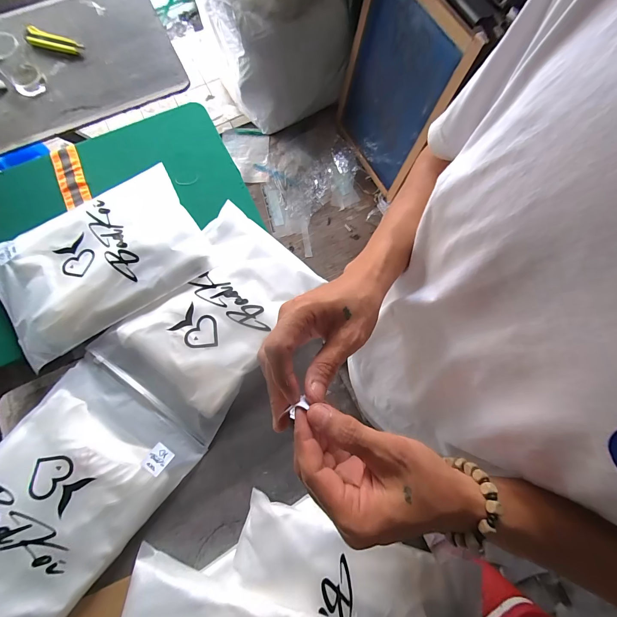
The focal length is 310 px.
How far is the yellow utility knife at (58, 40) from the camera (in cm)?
73.7
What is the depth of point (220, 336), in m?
0.536
